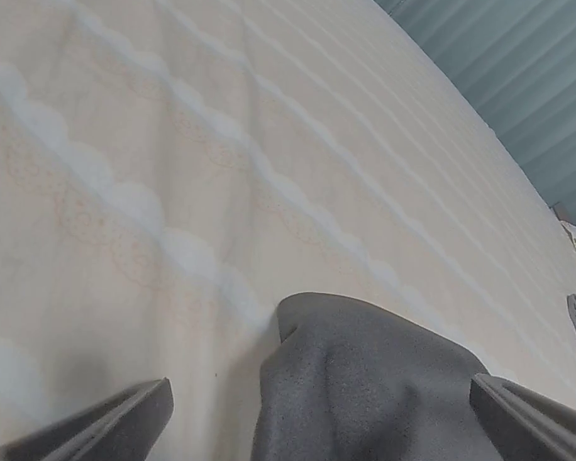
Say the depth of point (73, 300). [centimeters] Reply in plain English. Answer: That's 9.7 centimeters.
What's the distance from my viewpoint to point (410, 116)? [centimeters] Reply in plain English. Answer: About 42.1 centimeters.
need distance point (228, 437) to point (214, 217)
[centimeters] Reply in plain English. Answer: The distance is about 9.1 centimeters.
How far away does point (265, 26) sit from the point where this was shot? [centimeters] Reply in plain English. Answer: Around 28.9 centimeters.
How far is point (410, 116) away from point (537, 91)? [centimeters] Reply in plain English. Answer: About 128.1 centimeters.
